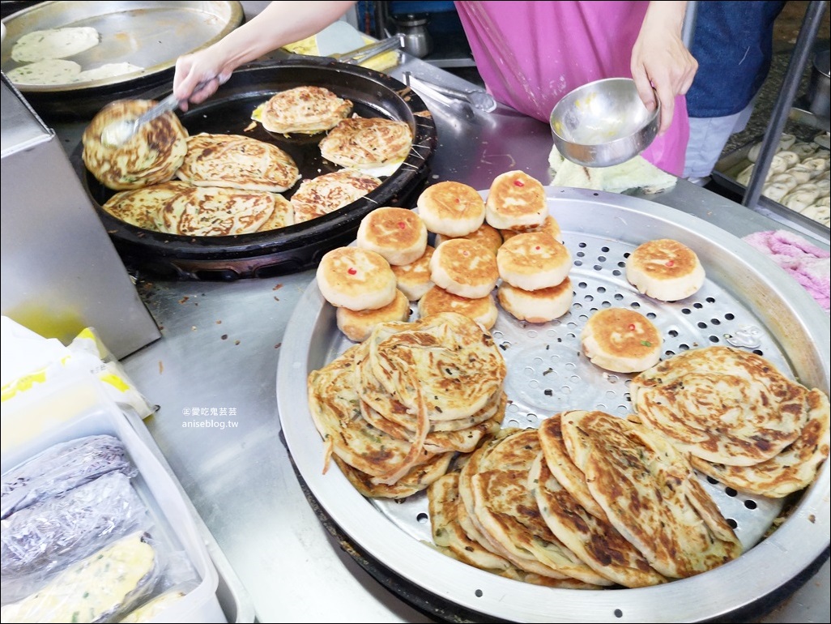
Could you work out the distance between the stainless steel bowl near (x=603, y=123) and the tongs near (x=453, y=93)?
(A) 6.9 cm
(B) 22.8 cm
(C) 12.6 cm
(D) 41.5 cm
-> (D)
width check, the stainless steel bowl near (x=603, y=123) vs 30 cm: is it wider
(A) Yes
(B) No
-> (B)
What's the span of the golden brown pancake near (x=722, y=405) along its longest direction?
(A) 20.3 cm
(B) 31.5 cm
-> (A)
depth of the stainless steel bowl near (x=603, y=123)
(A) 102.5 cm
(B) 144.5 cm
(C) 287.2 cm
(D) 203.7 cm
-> (A)
